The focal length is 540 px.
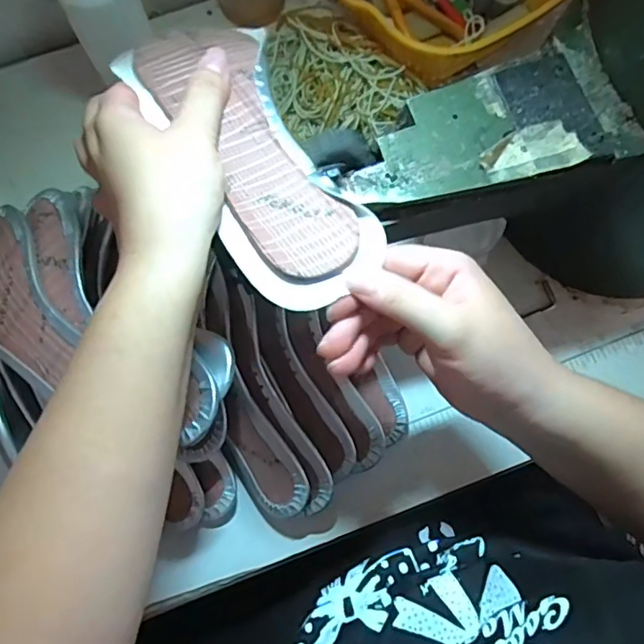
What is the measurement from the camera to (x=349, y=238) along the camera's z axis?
11.17 inches

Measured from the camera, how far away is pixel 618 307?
0.475 meters

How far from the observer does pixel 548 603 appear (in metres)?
0.238

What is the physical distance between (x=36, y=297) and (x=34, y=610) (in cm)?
20.6

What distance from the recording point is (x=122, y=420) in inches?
9.57

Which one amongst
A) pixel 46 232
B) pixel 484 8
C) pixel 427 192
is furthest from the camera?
pixel 484 8

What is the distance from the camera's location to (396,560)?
0.349 meters

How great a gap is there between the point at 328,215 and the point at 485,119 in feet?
0.365

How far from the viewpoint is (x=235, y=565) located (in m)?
0.434

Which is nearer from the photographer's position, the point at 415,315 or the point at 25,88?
the point at 415,315

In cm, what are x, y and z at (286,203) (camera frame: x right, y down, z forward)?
(-1.9, -6.3, 29.0)

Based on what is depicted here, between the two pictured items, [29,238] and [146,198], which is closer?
[146,198]

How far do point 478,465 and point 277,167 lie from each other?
0.955ft

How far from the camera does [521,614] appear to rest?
0.245 meters

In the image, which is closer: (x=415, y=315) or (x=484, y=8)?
(x=415, y=315)

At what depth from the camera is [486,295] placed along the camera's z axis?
0.919ft

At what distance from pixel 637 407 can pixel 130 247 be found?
0.276 meters

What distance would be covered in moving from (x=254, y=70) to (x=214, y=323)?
0.180m

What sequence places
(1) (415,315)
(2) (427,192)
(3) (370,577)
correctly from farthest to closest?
(3) (370,577) → (2) (427,192) → (1) (415,315)

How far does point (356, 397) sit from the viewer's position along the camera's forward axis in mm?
436

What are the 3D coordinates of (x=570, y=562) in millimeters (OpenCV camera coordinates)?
(116, 112, 254)

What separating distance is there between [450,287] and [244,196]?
11.9 cm

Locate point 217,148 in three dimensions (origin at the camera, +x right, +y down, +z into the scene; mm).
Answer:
(-57, -95, 297)
